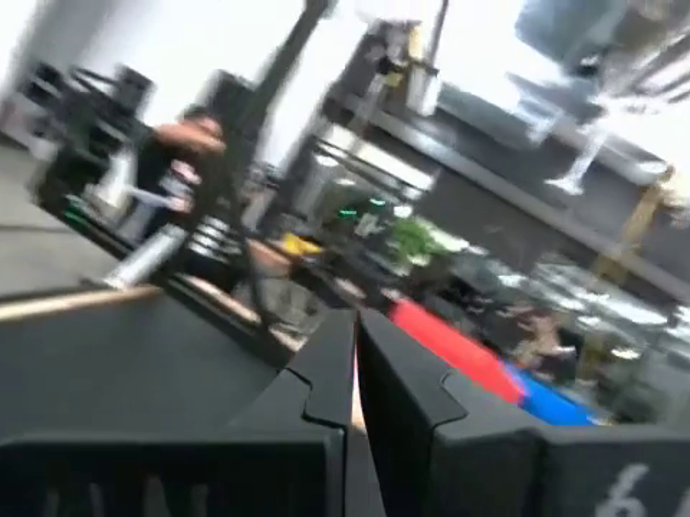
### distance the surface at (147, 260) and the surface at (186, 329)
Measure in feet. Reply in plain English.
Looks like 0.5ft.

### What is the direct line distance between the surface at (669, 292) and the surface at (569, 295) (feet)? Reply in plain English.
Roughly 2.6ft in a straight line.

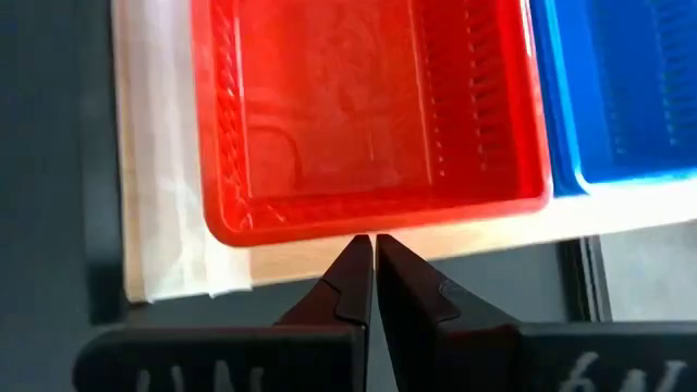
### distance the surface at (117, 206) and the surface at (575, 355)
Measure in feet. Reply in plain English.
Looks like 0.5ft.

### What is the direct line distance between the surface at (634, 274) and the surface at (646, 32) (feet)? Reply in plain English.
Roughly 1.2ft in a straight line.

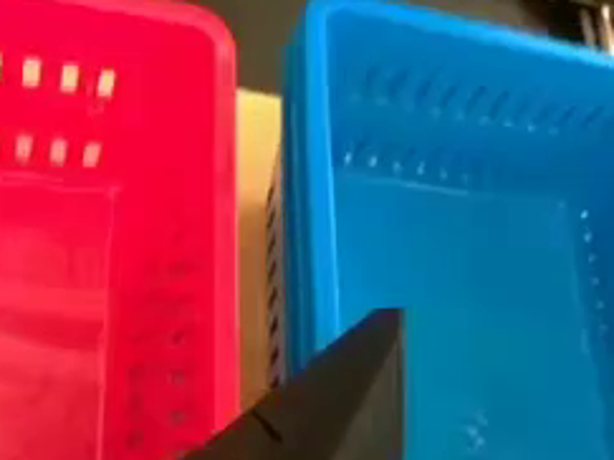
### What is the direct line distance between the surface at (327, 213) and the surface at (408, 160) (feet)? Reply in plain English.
Roughly 0.2ft in a straight line.

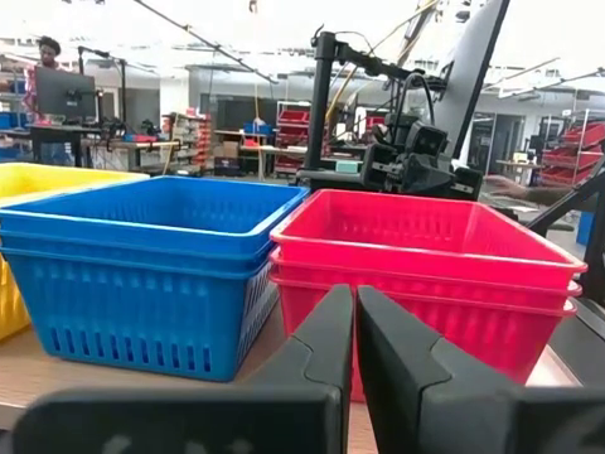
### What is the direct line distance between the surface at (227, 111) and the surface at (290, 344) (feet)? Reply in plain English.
Roughly 18.3ft in a straight line.

